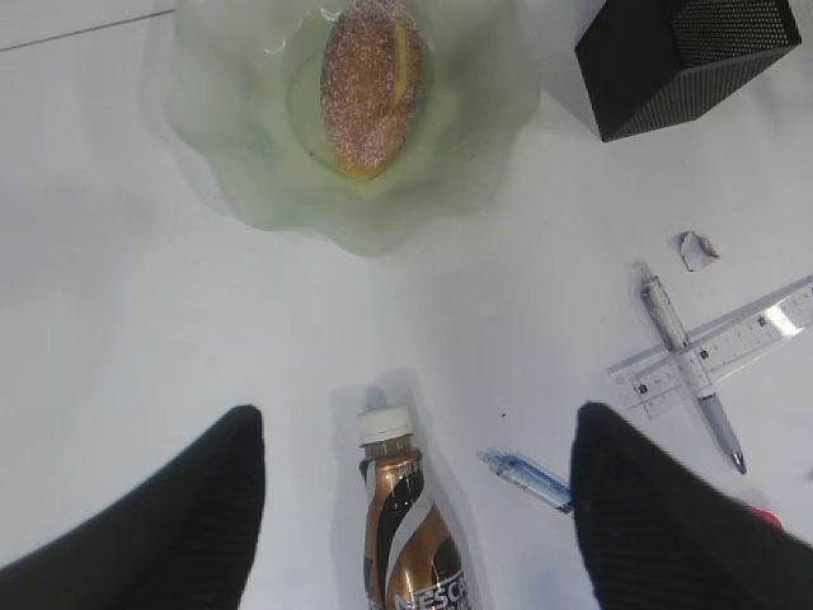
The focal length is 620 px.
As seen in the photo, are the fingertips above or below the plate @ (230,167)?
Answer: In the photo, the fingertips are below the plate @ (230,167).
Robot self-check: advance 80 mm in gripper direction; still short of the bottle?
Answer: yep
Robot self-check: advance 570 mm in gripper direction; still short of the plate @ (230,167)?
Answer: nope
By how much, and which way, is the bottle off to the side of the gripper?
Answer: Estimate: 4 mm to the left.
